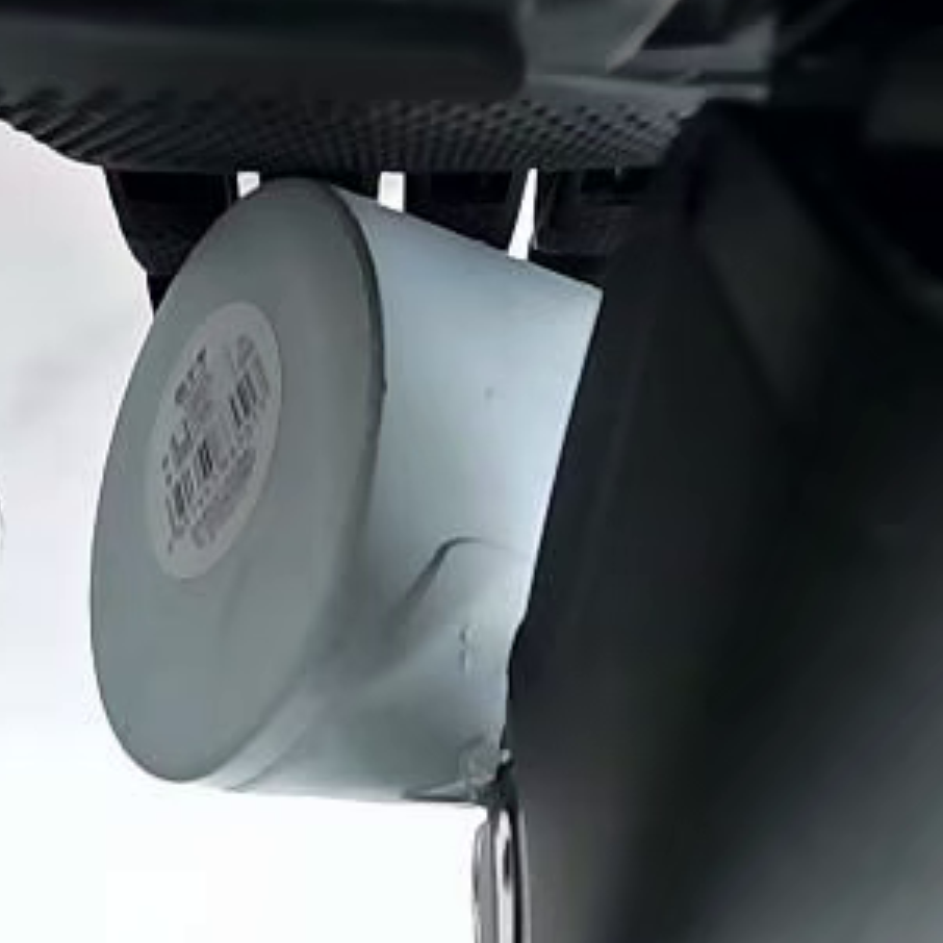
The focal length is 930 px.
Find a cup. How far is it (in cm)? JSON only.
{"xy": [338, 504], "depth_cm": 8.8}
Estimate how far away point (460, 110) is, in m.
0.07
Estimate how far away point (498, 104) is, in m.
0.07
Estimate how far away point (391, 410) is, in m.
0.09
